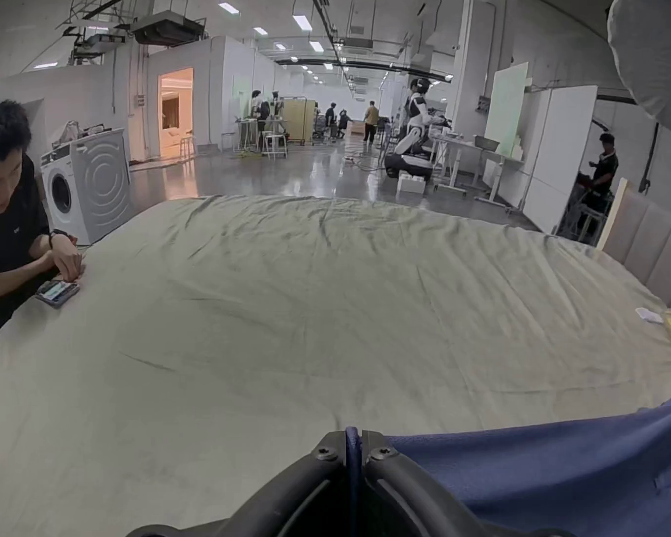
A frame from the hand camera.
Please verify whether the lens is less than 9 metres from the surface at [397, 164]. Yes.
Give the depth of the surface at [406, 466] relative to the camera. Use m. Close to 0.069 metres.
Of the surface at [258, 182] and the surface at [189, 379], which has the smaller depth? The surface at [189, 379], I think.
Give me the range from the camera to the surface at [349, 320]. Use m. About 0.408 metres.
Could you work out the distance between the surface at [406, 466] and the surface at [189, 379] in m? Around 0.309 metres, point to point.
